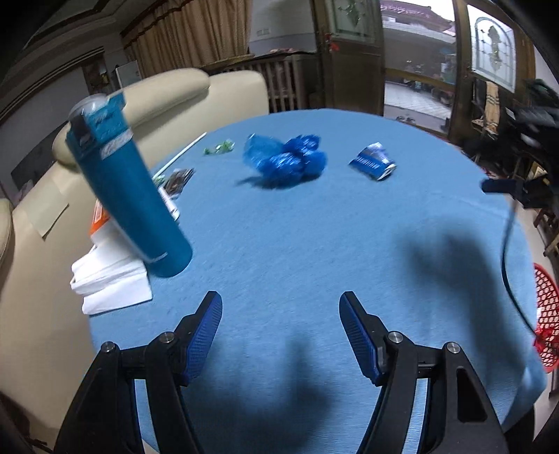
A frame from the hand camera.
whats closer to the camera the small green wrapper seen at x=218, y=148 or the crumpled blue plastic bag seen at x=285, y=161
The crumpled blue plastic bag.
whats closer to the camera the blue tablecloth seen at x=314, y=244 or the white straw seen at x=180, y=154
The blue tablecloth.
whats closer to the camera the cream sofa seen at x=168, y=94 or the tall teal bottle seen at x=129, y=185
The tall teal bottle.
whats closer to the camera point x=143, y=138 or point x=125, y=274
Point x=125, y=274.
whats closer to the camera point x=133, y=333 or point x=285, y=419
Point x=285, y=419.
whats closer to the camera point x=305, y=138 or point x=430, y=262
Point x=430, y=262.
Determine whether point x=397, y=110 is located at a distance greater than 50 inches from the camera. Reply YES or NO.
YES.
